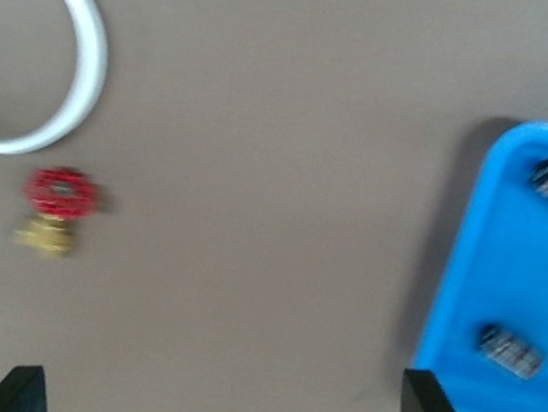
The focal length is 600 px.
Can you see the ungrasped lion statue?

no

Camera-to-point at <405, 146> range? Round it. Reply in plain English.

Somewhere near 19 inches.

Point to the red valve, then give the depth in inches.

<58, 201>, 18 inches

